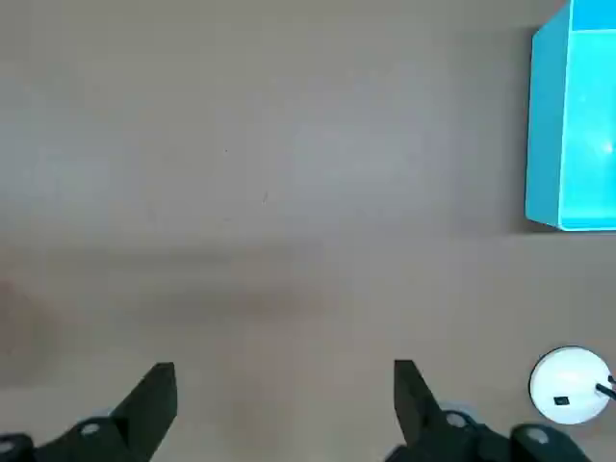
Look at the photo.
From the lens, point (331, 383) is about 65 cm away.
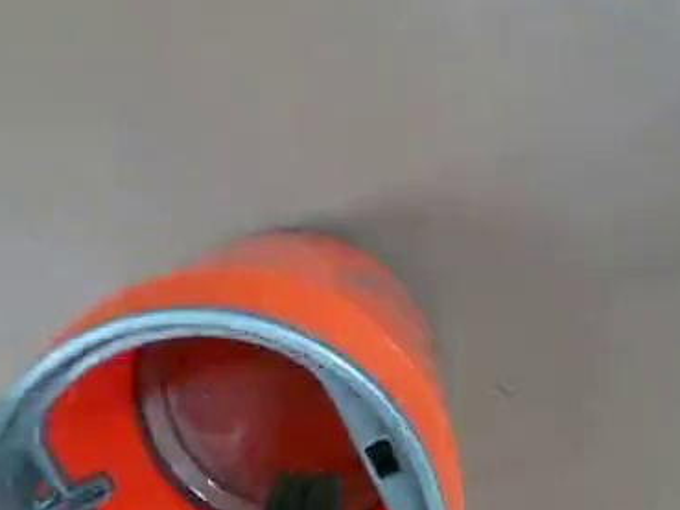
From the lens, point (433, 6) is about 42 cm away.
